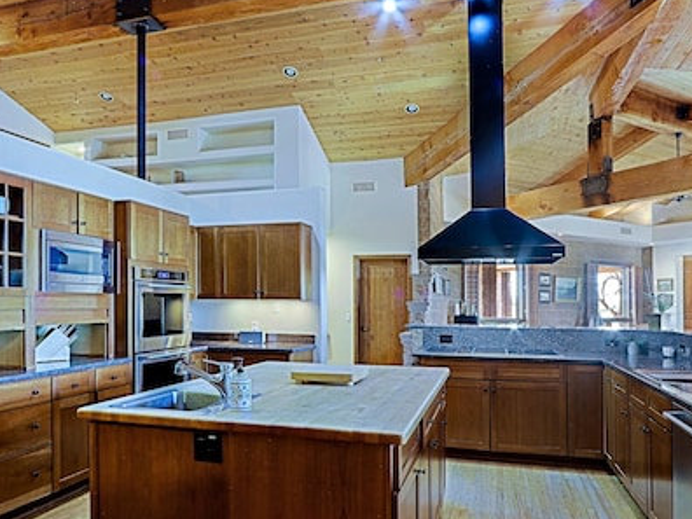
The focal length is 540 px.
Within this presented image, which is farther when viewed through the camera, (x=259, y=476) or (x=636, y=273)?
(x=636, y=273)

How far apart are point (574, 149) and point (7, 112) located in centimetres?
807

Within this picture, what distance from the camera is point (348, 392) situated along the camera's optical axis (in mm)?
2602

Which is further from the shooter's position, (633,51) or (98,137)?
(98,137)

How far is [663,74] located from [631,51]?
185cm

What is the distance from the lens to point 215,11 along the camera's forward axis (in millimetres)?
4245

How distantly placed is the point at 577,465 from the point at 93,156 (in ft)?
22.9

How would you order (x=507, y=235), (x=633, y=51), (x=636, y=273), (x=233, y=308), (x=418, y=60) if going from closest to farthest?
(x=507, y=235), (x=633, y=51), (x=418, y=60), (x=233, y=308), (x=636, y=273)

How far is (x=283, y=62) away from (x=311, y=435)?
4940 millimetres

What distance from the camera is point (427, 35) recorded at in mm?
5345

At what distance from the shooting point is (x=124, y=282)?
4697mm

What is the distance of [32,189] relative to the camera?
3926 mm

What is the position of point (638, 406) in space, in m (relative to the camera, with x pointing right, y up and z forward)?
(1.79, -0.90, 3.20)

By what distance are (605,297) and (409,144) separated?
22.2 ft

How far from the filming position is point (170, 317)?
525cm

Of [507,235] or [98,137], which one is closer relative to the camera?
[507,235]

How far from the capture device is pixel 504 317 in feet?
34.8

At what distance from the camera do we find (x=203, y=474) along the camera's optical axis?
6.61 ft

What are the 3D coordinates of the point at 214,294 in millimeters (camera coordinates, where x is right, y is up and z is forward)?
(-1569, -427, 6483)

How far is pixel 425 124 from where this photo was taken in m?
6.91

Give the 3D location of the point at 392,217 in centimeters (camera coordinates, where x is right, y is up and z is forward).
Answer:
(66, 58, 764)

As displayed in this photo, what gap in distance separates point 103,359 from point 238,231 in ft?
7.96

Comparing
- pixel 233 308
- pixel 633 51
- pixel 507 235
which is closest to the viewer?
pixel 507 235
